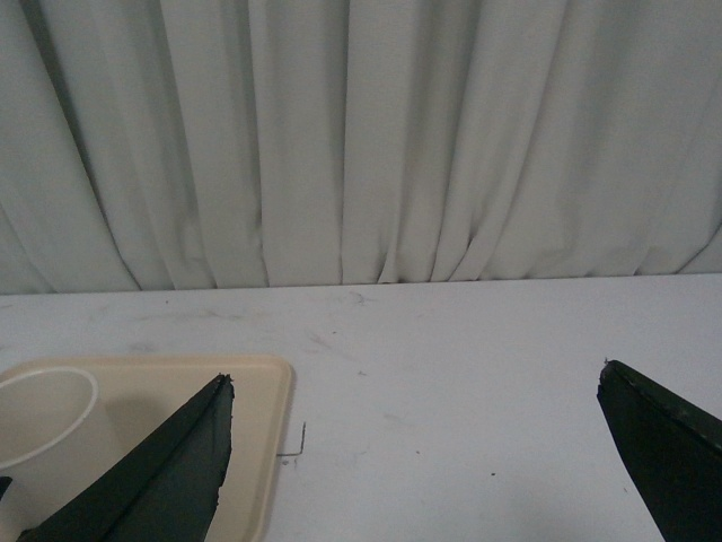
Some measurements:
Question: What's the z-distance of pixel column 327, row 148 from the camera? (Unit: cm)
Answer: Approximately 50.8cm.

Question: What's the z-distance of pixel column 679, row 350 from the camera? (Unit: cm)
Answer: Approximately 51.2cm.

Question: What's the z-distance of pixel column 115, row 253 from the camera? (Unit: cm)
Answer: Approximately 57.5cm.

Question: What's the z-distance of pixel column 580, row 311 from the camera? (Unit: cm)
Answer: Approximately 57.8cm.

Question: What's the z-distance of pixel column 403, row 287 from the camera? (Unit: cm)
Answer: Approximately 62.7cm.

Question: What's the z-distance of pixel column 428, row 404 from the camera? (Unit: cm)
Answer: Approximately 44.5cm.

